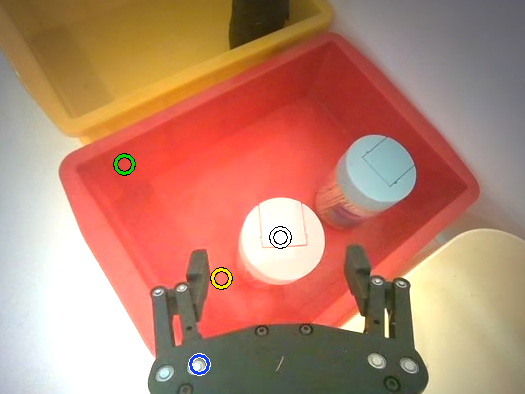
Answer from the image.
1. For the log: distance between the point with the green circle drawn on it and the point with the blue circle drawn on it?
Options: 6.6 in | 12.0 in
6.6 in
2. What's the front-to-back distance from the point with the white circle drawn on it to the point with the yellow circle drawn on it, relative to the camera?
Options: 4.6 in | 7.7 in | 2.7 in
2.7 in
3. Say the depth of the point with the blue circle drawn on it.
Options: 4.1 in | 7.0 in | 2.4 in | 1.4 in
4.1 in
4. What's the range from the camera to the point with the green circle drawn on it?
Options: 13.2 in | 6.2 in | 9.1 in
9.1 in
